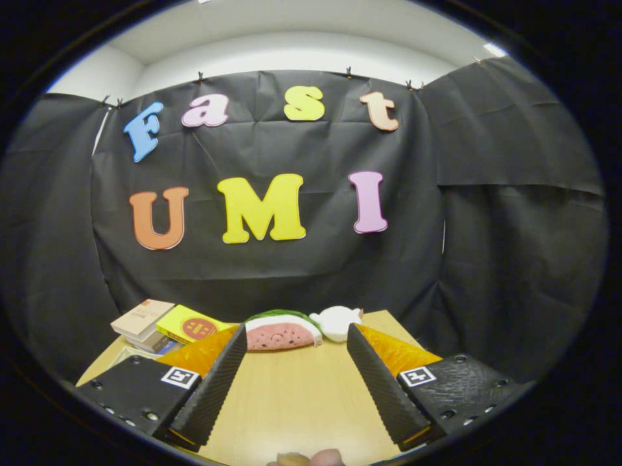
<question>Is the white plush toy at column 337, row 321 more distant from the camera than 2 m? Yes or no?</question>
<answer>No.</answer>
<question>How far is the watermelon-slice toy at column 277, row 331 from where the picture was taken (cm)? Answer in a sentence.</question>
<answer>The z-distance from the camera to the watermelon-slice toy at column 277, row 331 is 57.8 cm.</answer>
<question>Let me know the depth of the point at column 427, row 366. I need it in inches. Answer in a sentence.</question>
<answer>The point at column 427, row 366 lies at roughly 2.6 in from the camera.</answer>
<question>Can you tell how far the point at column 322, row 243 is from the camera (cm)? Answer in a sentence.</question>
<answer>The camera sees the point at column 322, row 243 at a depth of 88.3 cm.</answer>
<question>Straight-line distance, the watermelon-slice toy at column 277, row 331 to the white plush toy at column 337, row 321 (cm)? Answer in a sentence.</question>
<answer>Measured point to point, the watermelon-slice toy at column 277, row 331 and the white plush toy at column 337, row 321 are 19.6 cm apart.</answer>
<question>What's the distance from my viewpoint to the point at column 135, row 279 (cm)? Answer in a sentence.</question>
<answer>The z-distance from the camera to the point at column 135, row 279 is 76.0 cm.</answer>
